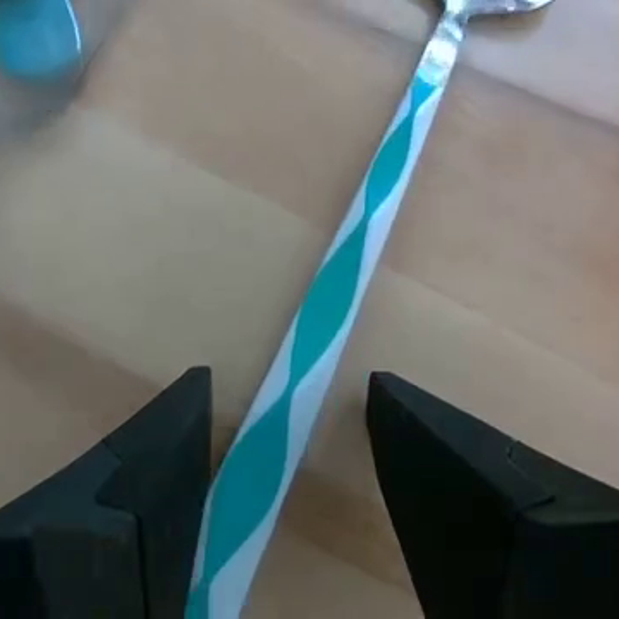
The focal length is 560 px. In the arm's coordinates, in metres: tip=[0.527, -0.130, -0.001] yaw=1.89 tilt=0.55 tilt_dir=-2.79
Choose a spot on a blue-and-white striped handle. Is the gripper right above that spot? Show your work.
Blue-and-white striped handle: pixel (343, 294)
Where the gripper would land: (303, 399)
Error right in the image: about 0.008 m
Error up in the image: about 0.020 m
Image right, in the arm's axes = (cos(yaw), sin(yaw)) = (cos(1.89), sin(1.89)) = (-0.314, 0.949)
Image up, in the arm's axes = (-sin(yaw), cos(yaw)) = (-0.949, -0.314)
Move = error right * image right + error up * image up = 0.008 * (-0.314, 0.949) + 0.020 * (-0.949, -0.314) = (-0.021, 0.001) m
New position = tip + move = (0.527, -0.130) + (-0.021, 0.001) = (0.506, -0.129) m
Distance to move = sqrt((-0.021)^2 + 0.001^2) = 0.021 m
Lined up (within 0.02 m)? 0.021 >= 0.02, so no
